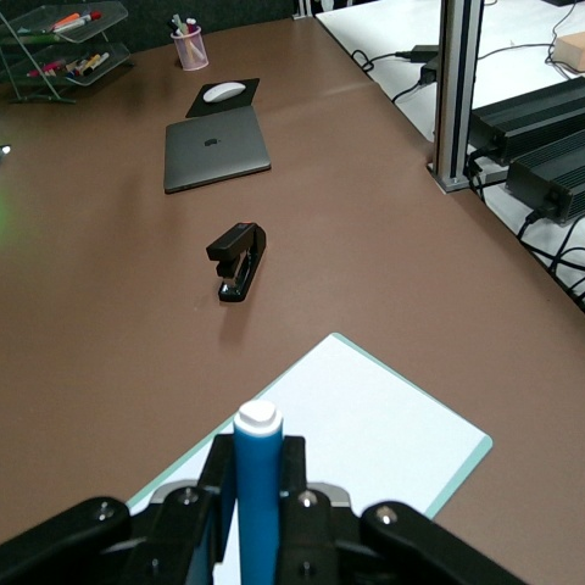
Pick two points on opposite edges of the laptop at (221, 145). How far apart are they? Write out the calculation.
Actual size ≈ 20.8 cm
Edge pixels: (165, 160), (260, 136)
Size in pixels = √((260 - 165)² + (160 - 136)²) = 98 px
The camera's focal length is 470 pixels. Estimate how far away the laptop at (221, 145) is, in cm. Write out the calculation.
Distance = focal length · actual size / size in pixels = 470 · 20.8 / 98 = 99.8 cm
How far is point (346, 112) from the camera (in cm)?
104.1
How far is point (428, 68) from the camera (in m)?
1.124
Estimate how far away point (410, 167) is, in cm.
84.5
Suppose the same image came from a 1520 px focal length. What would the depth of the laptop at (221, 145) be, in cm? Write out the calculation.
Distance = focal length · actual size / size in pixels = 1520 · 20.8 / 98 = 322.6 cm
